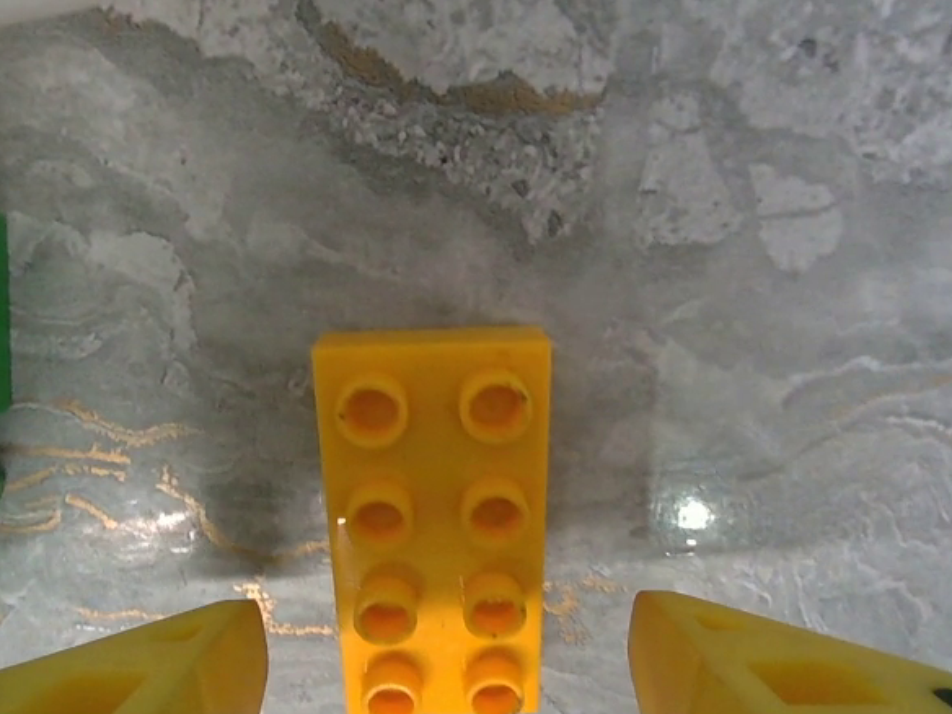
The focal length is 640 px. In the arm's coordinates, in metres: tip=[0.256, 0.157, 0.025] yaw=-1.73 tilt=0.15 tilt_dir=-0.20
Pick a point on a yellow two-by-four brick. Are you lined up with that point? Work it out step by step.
Yellow two-by-four brick: at (432, 520)
Spot straight below the gripper: (449, 614)
Gap right in the picture ~ -0.002 m
Gap up in the picture ~ 0.017 m
Picture right, in the arm's axes = (cos(yaw), sin(yaw)) = (cos(-1.73), sin(-1.73)) = (-0.159, -0.987)
Picture up, in the arm's axes = (-sin(yaw), cos(yaw)) = (0.987, -0.159)
Move = gap right * picture right + gap up * picture up = -0.002 * (-0.159, -0.987) + 0.017 * (0.987, -0.159) = (0.017, -0.001) m
New position = tip + move = (0.256, 0.157) + (0.017, -0.001) = (0.273, 0.156) m
Distance to move = sqrt(0.017**2 + (-0.001)**2) = 0.017 m
Lined up (within 0.02 m)? 0.017 < 0.02, so yes
